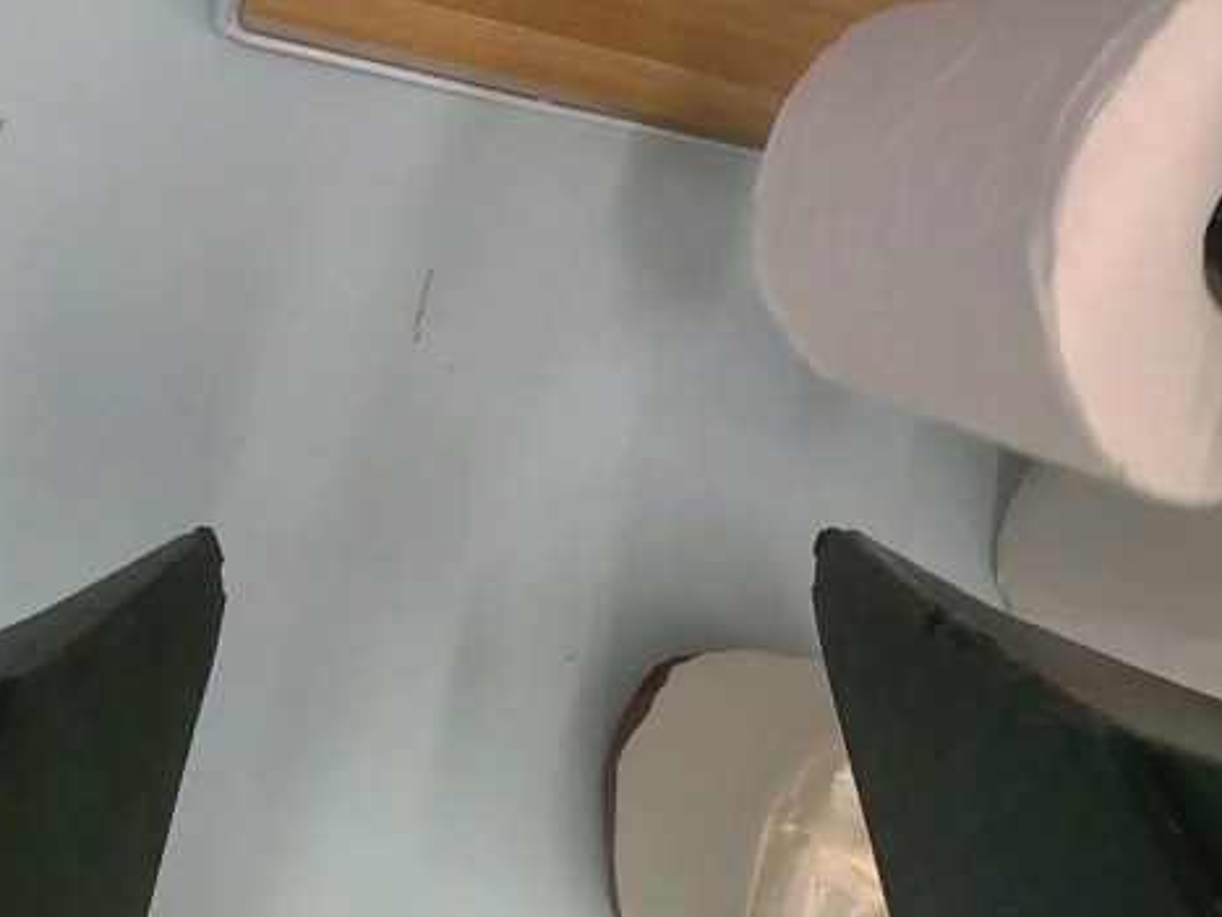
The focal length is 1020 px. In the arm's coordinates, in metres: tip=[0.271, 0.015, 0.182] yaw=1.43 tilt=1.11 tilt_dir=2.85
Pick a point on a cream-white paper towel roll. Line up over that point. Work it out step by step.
Cream-white paper towel roll: pixel (996, 173)
Going straight down, the gripper lands at: (361, 595)
Offset right in the picture ≈ 0.098 m
Offset up in the picture ≈ 0.073 m
Picture right, in the arm's axes = (cos(yaw), sin(yaw)) = (cos(1.43), sin(1.43)) = (0.140, 0.990)
Picture up, in the arm's axes = (-sin(yaw), cos(yaw)) = (-0.990, 0.140)
Move = offset right * picture right + offset up * picture up = 0.098 * (0.140, 0.990) + 0.073 * (-0.990, 0.140) = (-0.059, 0.107) m
Target = tip + move = (0.271, 0.015) + (-0.059, 0.107) = (0.212, 0.122) m
Distance to move = sqrt((-0.059)^2 + 0.107^2) = 0.122 m
Lined up to begin with (within 0.02 m)? 0.122 >= 0.02, so no
